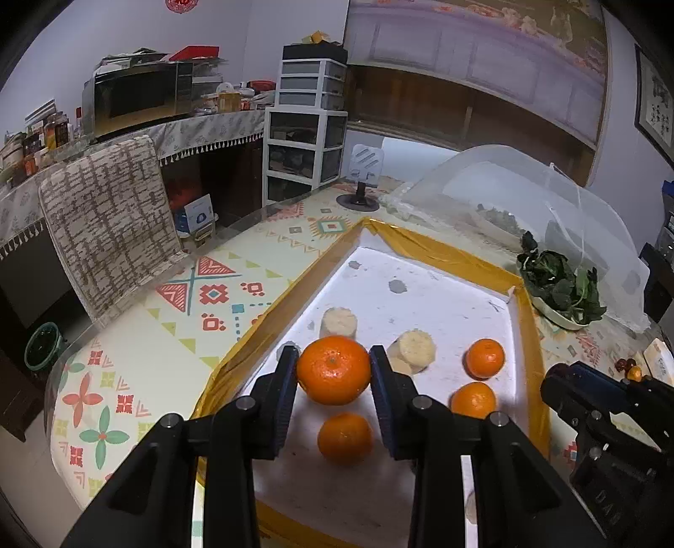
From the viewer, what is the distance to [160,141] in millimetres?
763

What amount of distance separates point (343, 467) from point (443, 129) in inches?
63.68

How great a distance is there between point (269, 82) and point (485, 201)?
1.618m

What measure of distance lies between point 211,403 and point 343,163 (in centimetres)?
160.8

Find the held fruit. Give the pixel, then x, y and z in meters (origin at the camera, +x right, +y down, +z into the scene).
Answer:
(344, 439), at (0.006, 0.087, 0.130)

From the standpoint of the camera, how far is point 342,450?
0.417 ft

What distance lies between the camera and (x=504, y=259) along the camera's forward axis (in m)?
0.390

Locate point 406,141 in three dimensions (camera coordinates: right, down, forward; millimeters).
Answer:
(257, -518, 803)

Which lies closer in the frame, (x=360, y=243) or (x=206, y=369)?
(x=206, y=369)

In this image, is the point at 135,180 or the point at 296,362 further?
the point at 135,180

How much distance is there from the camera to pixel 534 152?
0.987 metres

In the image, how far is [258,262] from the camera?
0.970 feet

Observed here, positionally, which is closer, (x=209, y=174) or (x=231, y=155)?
(x=231, y=155)

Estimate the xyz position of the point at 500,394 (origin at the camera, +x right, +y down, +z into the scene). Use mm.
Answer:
(152, 99, 186)

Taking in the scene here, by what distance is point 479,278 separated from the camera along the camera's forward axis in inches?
11.66

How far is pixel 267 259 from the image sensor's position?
0.303 m

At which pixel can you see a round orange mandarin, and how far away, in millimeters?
[334, 370], 102 millimeters

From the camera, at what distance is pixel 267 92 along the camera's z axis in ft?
3.970

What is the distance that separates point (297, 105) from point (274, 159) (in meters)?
0.362
